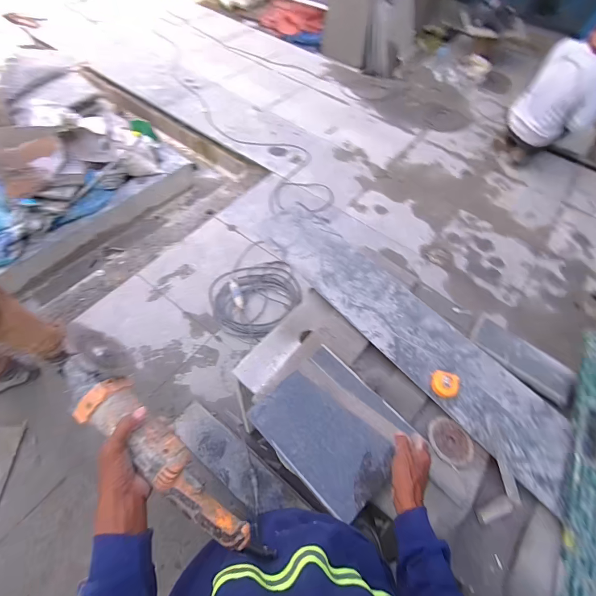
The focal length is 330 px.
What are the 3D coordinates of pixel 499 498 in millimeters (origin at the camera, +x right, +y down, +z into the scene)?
(438, 435, 725)

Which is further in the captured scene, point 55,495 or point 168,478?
point 55,495

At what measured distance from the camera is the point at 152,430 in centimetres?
48.2

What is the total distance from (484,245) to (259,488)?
1938mm

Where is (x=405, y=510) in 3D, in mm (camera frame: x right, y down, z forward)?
(170, 336, 528)

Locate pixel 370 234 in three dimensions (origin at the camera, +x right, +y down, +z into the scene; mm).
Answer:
(462, -407, 2139)

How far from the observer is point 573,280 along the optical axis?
82.79 inches

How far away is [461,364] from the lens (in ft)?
2.800

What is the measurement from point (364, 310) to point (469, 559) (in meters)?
0.577

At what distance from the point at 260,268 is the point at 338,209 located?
70.2cm

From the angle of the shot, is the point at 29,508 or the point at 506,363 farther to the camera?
the point at 29,508

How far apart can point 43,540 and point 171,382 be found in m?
0.695

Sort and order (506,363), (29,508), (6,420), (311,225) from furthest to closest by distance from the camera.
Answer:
(6,420)
(29,508)
(311,225)
(506,363)

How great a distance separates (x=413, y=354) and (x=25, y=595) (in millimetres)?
1556

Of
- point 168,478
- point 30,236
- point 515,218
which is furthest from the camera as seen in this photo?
point 515,218

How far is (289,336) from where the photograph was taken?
89.8 centimetres

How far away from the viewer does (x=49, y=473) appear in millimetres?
1323

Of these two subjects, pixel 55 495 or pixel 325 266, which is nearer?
pixel 325 266

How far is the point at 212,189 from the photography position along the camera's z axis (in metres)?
2.651

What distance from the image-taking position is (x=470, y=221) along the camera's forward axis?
88.14 inches

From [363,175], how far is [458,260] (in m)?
0.907

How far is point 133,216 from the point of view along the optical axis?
88.12 inches

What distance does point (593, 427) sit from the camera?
76.8 cm
